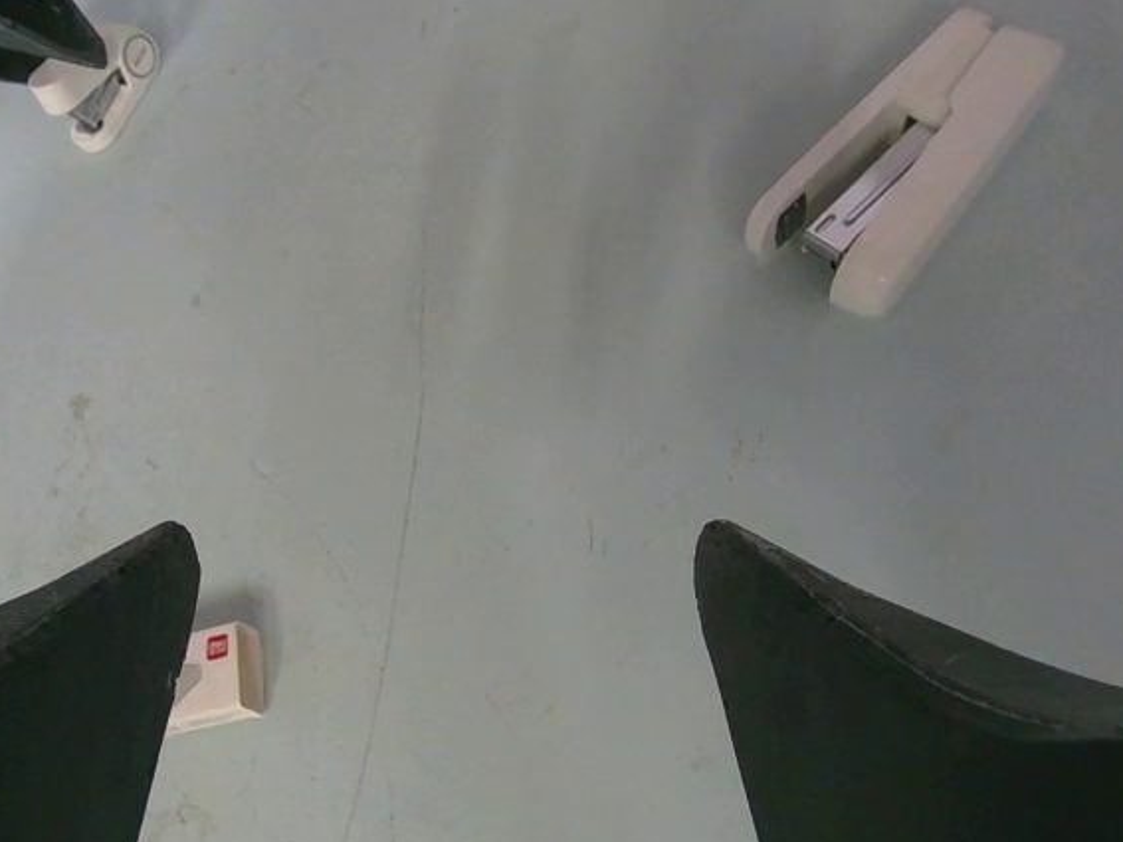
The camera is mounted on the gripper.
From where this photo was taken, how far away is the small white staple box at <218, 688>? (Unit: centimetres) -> 29.1 cm.
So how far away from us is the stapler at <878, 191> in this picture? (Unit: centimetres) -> 26.8 cm.
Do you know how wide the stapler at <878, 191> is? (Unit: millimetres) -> 45 mm.
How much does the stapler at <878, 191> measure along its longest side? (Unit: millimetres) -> 95 mm.
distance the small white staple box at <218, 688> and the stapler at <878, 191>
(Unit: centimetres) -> 27.0 cm.
